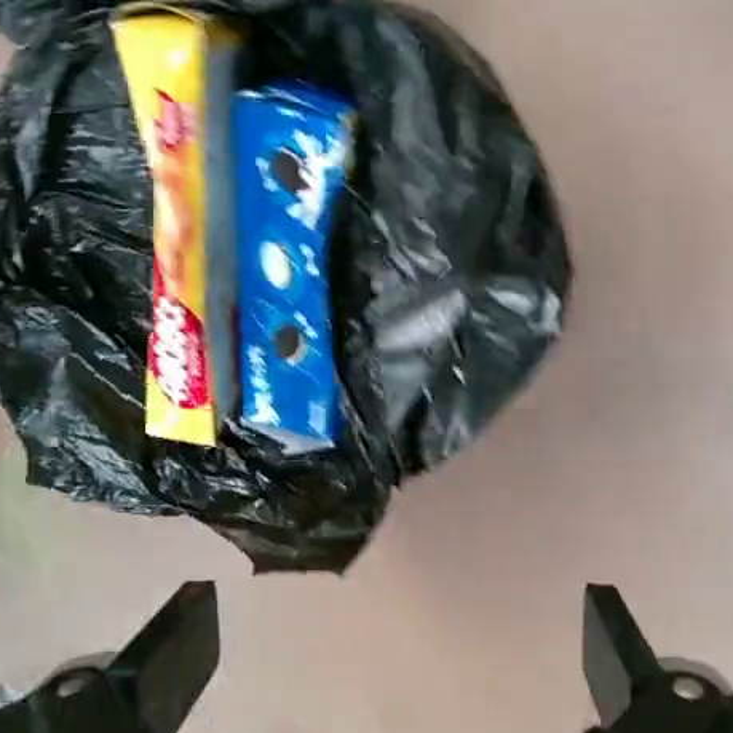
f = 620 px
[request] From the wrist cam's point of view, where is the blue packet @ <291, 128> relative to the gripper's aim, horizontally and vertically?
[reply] To line the gripper up with the blue packet @ <291, 128>, it should move 57 millimetres left and 149 millimetres up.
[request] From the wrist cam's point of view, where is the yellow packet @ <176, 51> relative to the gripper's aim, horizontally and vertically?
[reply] To line the gripper up with the yellow packet @ <176, 51>, it should move 94 millimetres left and 170 millimetres up.
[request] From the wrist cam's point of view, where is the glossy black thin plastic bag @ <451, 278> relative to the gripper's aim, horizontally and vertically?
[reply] To line the gripper up with the glossy black thin plastic bag @ <451, 278>, it should move 12 millimetres right and 83 millimetres up.
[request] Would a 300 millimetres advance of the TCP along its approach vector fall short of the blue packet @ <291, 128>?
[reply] no
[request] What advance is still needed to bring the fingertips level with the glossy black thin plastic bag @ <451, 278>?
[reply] The forward distance from the fingertips along the gripper's pointing direction to the glossy black thin plastic bag @ <451, 278> is 90 millimetres.
